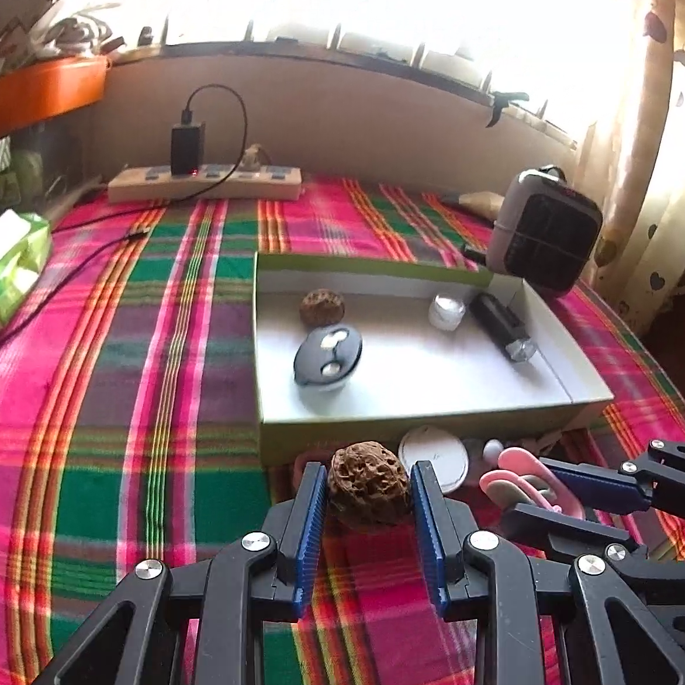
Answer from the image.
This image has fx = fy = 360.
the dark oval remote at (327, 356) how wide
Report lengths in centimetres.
3.8cm
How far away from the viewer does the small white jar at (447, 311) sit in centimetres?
26.6cm
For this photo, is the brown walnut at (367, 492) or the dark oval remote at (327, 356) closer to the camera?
the brown walnut
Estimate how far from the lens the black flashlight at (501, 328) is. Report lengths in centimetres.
27.3cm
